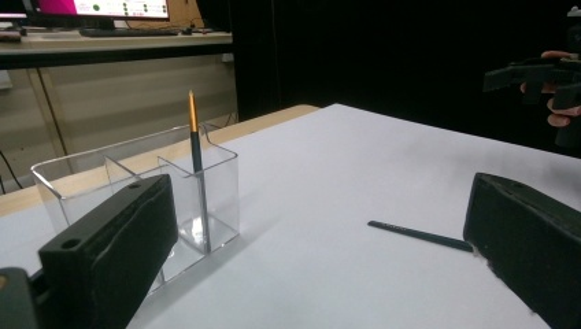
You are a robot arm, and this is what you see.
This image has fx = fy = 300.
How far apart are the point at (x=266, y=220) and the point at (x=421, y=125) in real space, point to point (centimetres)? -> Looks like 44.5 cm.
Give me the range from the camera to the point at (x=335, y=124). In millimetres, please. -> Somewhere near 603 mm.
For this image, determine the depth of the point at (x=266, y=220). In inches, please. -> Close to 12.3 in.
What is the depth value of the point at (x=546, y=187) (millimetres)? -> Roughly 403 mm from the viewpoint.
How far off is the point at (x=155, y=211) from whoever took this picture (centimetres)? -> Approximately 7.5 cm.
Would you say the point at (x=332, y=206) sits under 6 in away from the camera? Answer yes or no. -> No
